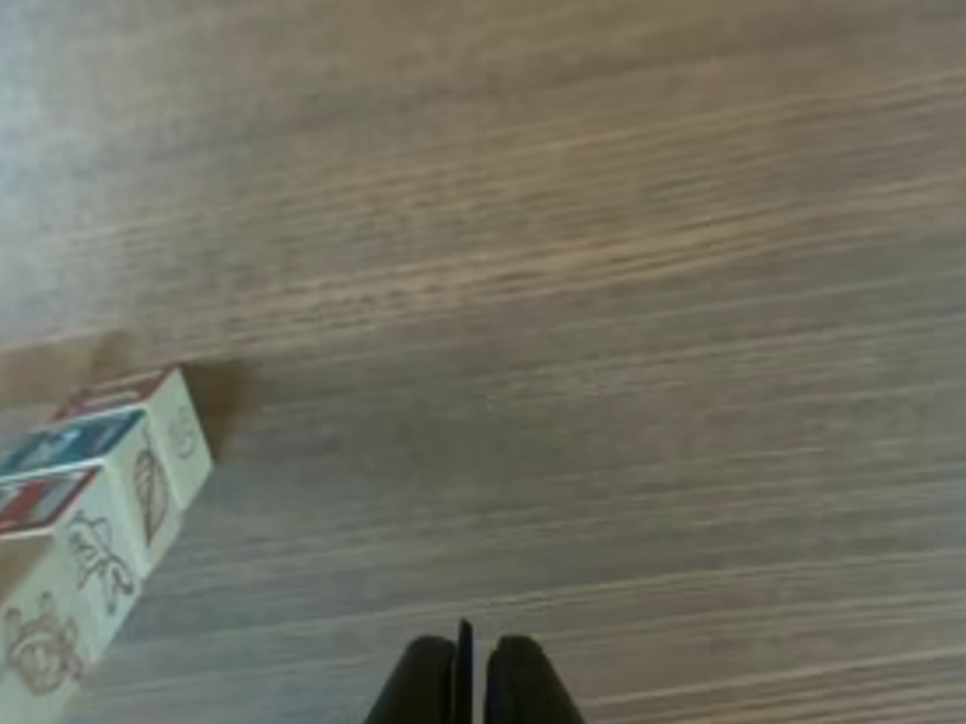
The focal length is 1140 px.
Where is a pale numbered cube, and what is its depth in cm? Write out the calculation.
Position in the image: (155, 393)
Edges: (101, 382), (212, 462)
Apparent size = sqrt((212 - 101)**2 + (462 - 382)**2) = 137 px
True size ~ 3.5 cm
Depth = focal length * true size / apparent size = 1140 * 3.5 / 137 = 29.1 cm
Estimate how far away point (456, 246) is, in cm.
28.9
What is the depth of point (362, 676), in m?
0.320
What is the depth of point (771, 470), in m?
0.299
